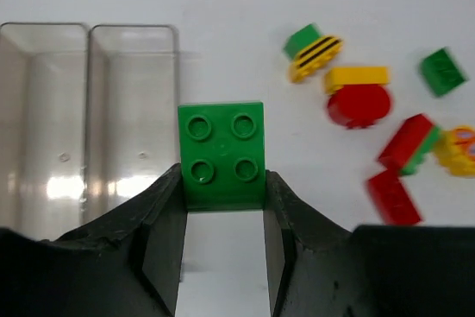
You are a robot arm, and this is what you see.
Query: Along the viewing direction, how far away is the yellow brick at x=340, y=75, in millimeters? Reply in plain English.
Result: The range from the camera to the yellow brick at x=340, y=75 is 355 millimeters.
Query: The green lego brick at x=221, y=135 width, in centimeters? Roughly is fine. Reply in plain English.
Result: From the image, the width of the green lego brick at x=221, y=135 is estimated at 3 centimeters.
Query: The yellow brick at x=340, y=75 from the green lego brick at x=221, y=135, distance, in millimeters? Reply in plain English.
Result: The distance of the yellow brick at x=340, y=75 from the green lego brick at x=221, y=135 is about 263 millimeters.
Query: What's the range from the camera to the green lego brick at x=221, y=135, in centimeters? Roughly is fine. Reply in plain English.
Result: The camera is separated from the green lego brick at x=221, y=135 by 13 centimeters.
